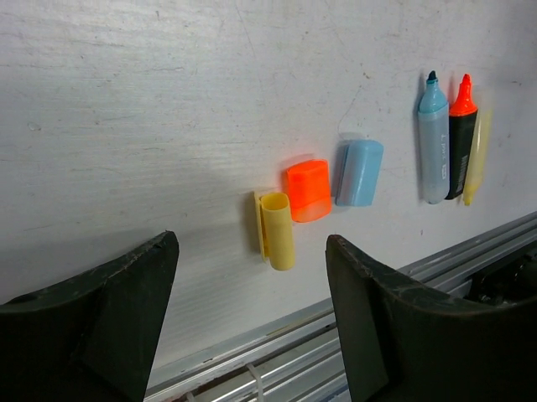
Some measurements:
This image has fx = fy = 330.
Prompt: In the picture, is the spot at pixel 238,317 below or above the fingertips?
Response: In the picture, the spot at pixel 238,317 is below the fingertips.

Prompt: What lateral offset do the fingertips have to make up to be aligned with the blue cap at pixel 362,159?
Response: Estimate: 2.5 in right.

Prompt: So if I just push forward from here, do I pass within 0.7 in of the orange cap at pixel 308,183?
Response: no

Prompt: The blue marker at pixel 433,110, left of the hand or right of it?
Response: The answer is right.

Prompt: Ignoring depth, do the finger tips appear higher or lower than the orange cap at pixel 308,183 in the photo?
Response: The finger tips are lower in the photo.

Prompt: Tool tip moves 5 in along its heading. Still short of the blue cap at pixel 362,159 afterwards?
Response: no

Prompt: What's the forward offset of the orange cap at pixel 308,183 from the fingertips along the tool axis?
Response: 1.7 in.

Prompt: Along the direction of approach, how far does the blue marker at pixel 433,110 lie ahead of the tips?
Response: 4.4 in from the fingertips.

